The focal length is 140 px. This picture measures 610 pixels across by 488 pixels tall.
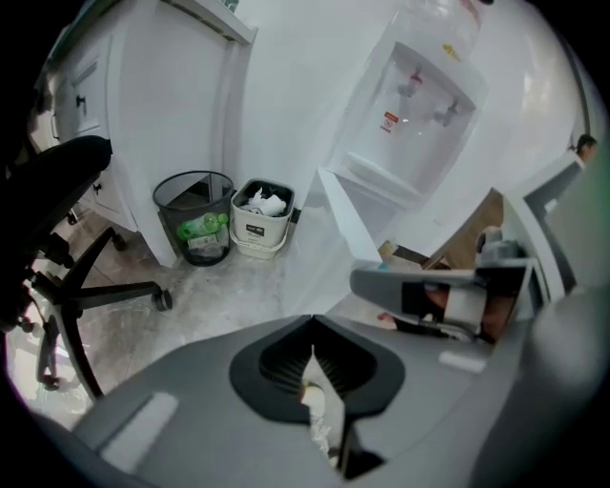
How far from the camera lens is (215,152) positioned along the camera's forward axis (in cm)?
48.5

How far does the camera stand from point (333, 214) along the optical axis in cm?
18.2

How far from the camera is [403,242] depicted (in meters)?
0.782

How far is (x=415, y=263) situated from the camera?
0.883 metres

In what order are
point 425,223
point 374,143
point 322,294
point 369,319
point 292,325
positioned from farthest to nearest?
1. point 425,223
2. point 369,319
3. point 374,143
4. point 322,294
5. point 292,325

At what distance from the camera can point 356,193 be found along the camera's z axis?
1.139 feet

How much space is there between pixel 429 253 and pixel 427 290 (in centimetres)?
109.4

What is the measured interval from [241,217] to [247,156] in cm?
31.7

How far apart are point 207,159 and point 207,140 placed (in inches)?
3.17

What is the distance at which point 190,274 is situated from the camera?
412mm

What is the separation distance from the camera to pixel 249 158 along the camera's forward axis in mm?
530

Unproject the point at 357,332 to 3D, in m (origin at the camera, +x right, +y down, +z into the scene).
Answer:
(0.030, 0.051, 0.074)

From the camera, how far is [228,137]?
46.9 centimetres

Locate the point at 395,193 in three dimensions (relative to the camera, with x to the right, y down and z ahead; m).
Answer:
(0.216, -0.125, 0.312)

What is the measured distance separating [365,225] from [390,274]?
1.154 feet

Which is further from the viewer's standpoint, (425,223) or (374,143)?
(425,223)

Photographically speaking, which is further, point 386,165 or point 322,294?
point 386,165

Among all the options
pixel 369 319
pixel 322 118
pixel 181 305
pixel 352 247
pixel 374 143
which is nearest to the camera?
pixel 352 247

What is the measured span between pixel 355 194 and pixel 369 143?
0.427ft

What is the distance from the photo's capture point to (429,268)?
2.801 feet

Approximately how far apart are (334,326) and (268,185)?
0.601m

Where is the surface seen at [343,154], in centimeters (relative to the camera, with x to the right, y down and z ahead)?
(8.2, -20.1, 28.7)

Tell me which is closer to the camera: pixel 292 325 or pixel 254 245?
pixel 292 325
